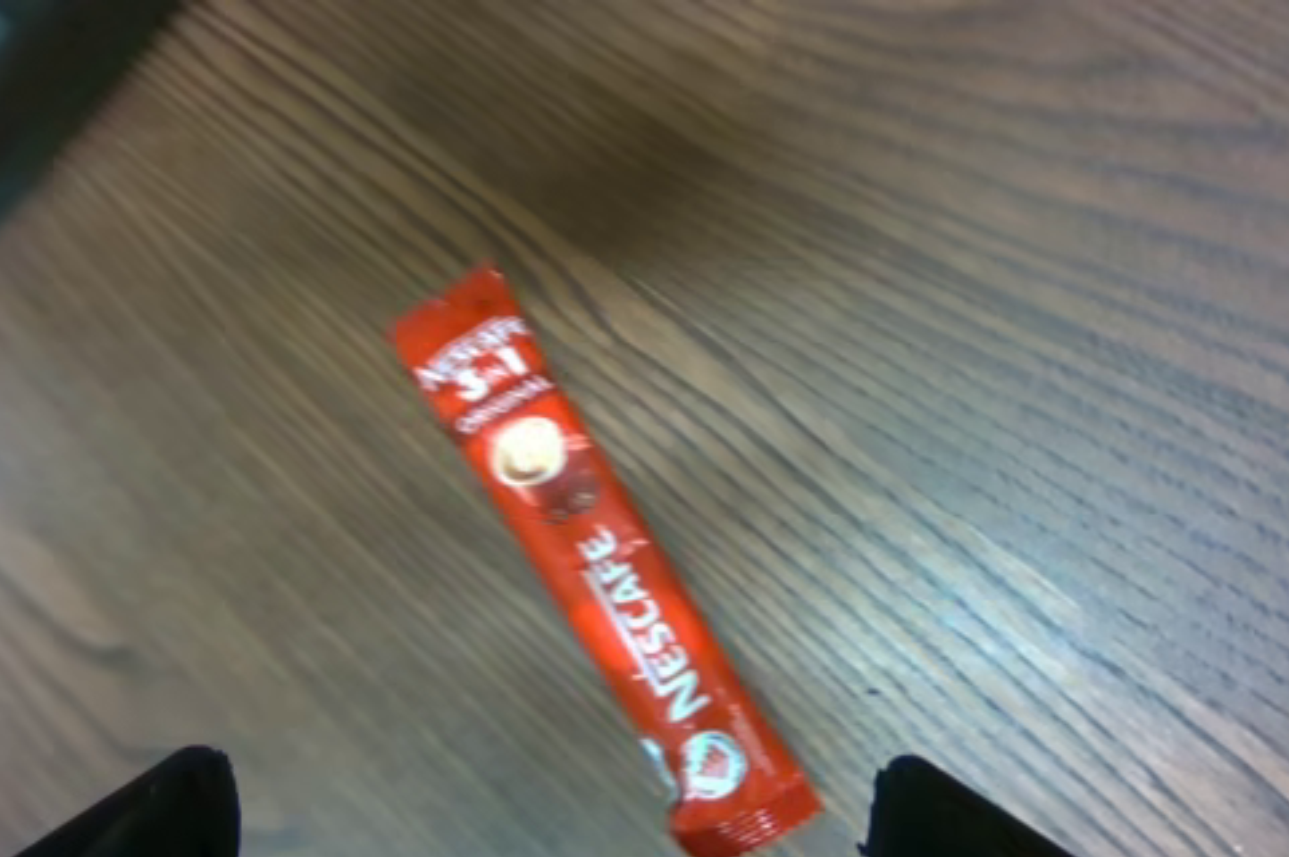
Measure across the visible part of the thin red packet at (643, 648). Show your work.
Physical size ≈ 15.6 cm
Edge pixels: (433, 300), (762, 843)
Size in pixels = sqrt((762 - 433)^2 + (843 - 300)^2) = 635 px
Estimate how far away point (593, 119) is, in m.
0.237
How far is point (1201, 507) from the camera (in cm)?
19.3
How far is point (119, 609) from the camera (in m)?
0.242
